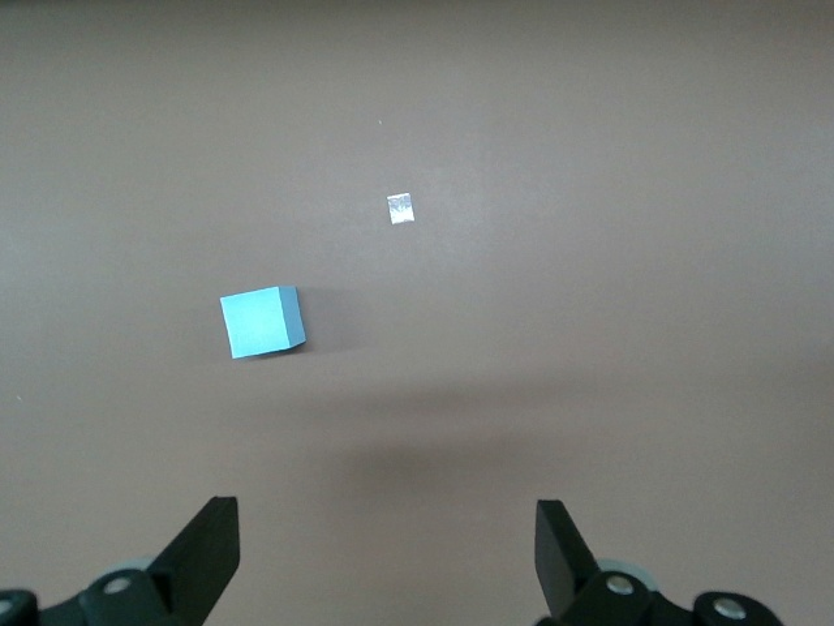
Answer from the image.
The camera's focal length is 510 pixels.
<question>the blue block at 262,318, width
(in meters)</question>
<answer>Best guess: 0.074m.</answer>
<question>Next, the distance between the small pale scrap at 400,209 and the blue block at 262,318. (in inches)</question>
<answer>They're about 7.3in apart.</answer>
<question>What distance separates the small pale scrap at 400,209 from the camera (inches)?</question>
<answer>Roughly 21.4in from the viewpoint.</answer>
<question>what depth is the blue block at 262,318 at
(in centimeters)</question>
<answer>Depth: 49.9cm.</answer>
